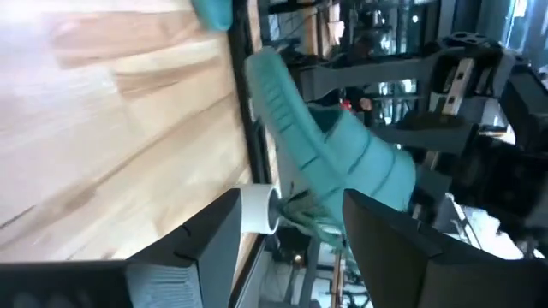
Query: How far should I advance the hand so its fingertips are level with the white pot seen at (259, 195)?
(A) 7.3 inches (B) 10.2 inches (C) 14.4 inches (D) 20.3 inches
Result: (C)
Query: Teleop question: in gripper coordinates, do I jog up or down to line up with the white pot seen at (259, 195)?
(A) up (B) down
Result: (B)
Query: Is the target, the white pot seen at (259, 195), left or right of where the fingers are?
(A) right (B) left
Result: (B)
